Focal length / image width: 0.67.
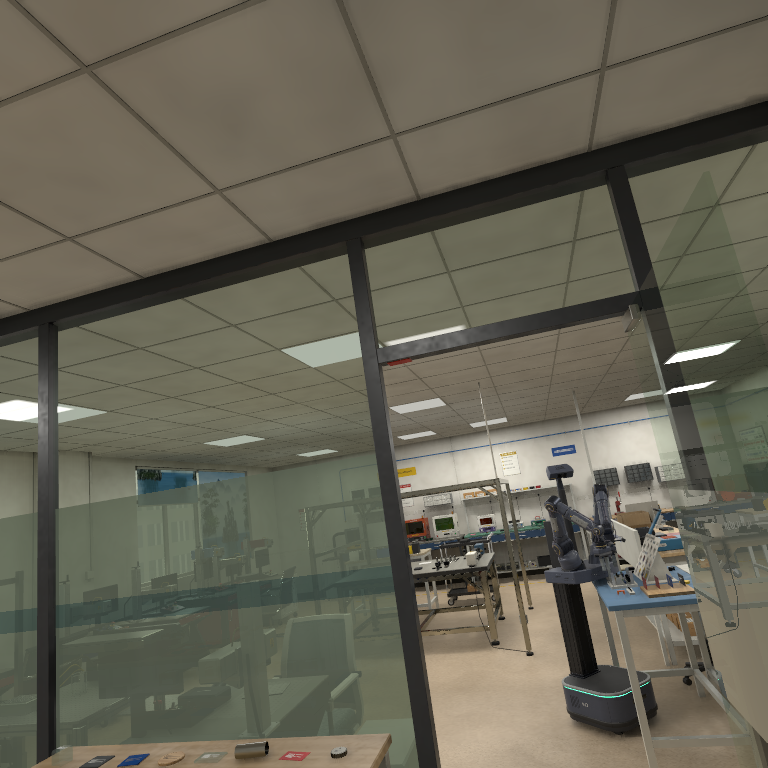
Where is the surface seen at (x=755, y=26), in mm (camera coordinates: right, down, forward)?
(1036, -997, 1473)

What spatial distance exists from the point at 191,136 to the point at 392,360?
978 mm

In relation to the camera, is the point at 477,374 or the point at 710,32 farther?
the point at 477,374

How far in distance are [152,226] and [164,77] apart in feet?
2.409

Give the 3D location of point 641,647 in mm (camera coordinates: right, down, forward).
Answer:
(2352, 2407, 4828)

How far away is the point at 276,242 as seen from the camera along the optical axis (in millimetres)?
2218

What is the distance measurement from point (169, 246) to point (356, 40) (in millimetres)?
1188

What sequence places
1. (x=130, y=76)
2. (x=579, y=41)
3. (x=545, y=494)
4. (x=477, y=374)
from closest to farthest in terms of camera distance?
(x=130, y=76) < (x=579, y=41) < (x=477, y=374) < (x=545, y=494)

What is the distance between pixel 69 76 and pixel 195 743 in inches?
83.45

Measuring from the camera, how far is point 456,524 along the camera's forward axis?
974.2 centimetres

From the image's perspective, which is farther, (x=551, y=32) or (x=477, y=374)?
(x=477, y=374)

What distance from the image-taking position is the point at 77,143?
153.6cm

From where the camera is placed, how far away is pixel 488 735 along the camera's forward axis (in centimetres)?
353.5

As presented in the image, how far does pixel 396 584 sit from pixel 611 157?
169.8 centimetres

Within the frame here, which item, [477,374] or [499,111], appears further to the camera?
[477,374]

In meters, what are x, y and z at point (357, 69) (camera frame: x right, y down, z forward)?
(-0.071, -0.846, 1.421)

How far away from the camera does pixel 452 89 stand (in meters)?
1.540

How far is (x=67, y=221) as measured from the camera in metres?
1.890

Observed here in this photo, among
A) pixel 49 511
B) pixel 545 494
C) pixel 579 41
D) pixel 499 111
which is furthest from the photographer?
pixel 545 494

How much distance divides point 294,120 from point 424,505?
30.632 ft

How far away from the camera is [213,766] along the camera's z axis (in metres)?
1.672

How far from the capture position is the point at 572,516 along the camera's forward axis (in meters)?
3.385

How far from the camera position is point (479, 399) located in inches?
265.71
